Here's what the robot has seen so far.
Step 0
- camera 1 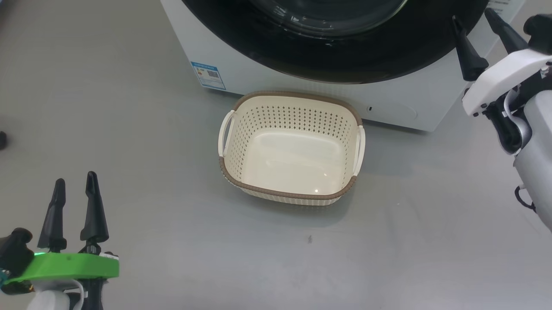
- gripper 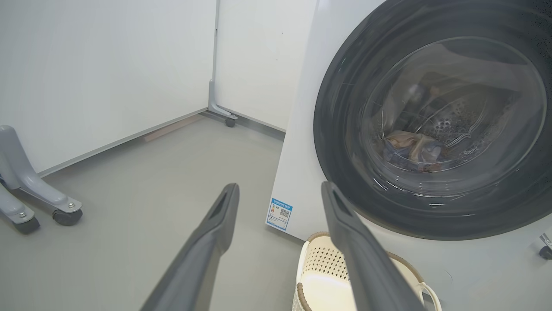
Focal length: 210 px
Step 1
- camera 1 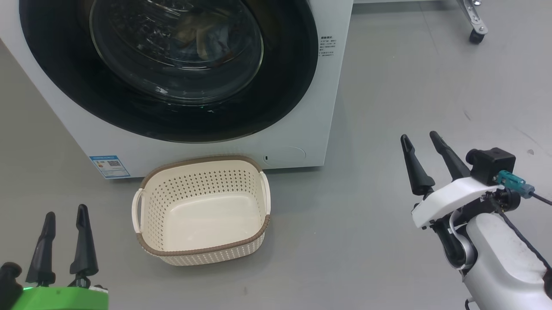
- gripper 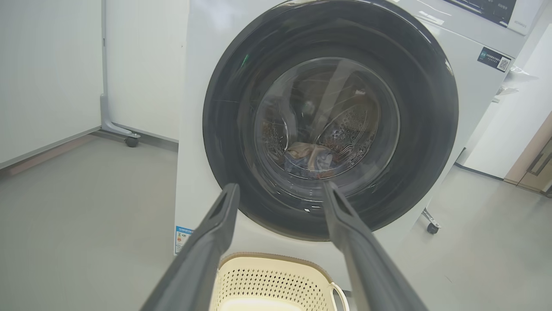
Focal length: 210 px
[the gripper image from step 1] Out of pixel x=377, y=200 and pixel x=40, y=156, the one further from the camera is pixel x=40, y=156.
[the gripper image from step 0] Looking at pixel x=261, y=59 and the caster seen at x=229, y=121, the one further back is the caster seen at x=229, y=121.
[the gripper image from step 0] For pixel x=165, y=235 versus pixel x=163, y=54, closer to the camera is pixel x=165, y=235.
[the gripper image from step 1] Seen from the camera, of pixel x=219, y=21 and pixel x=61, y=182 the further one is pixel x=61, y=182.
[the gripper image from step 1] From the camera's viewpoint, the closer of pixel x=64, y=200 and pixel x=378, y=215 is pixel x=378, y=215.
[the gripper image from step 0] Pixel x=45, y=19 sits 18.0 inches from the camera.
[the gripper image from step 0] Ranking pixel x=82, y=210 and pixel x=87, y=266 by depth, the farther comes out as pixel x=82, y=210.
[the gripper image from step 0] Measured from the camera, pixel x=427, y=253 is 17.9 inches away.
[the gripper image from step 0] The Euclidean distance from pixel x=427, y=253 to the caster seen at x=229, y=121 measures 36.5 inches.
